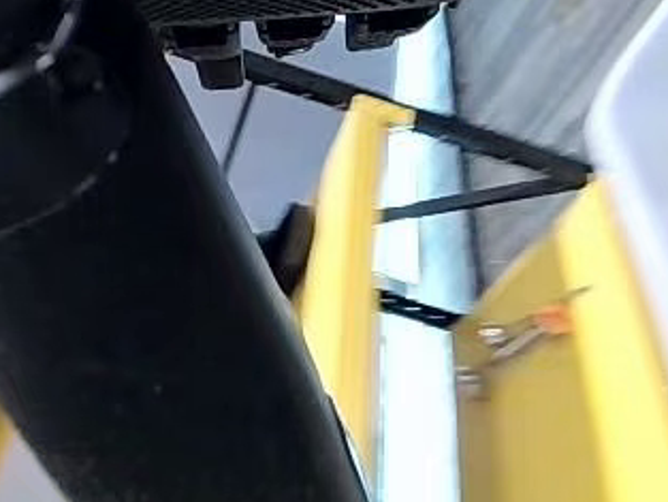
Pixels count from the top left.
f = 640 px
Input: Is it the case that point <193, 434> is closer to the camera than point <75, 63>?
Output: Nope.
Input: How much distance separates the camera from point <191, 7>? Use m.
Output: 0.077 m.
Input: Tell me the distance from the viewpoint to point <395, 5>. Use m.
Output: 0.085 m.
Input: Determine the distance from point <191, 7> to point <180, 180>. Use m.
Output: 0.027 m.
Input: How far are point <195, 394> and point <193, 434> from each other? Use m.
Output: 0.006 m.
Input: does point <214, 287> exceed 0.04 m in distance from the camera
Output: Yep.
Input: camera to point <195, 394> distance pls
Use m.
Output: 0.074 m.
